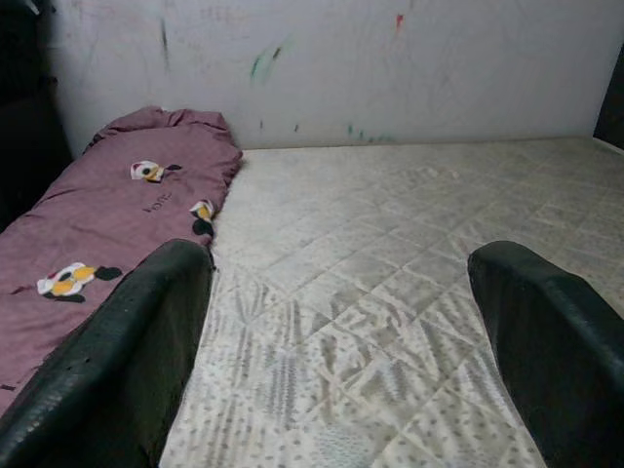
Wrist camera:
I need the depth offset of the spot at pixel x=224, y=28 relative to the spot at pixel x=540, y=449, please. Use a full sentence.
Seen from the camera, the spot at pixel x=224, y=28 lies further off than the spot at pixel x=540, y=449 by about 43.5 inches.
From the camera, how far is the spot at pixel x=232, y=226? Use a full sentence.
Measured from the camera, the spot at pixel x=232, y=226 is 35.1 inches away.
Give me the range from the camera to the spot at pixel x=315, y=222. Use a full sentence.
Along the camera's viewing axis, the spot at pixel x=315, y=222 is 35.0 inches out.
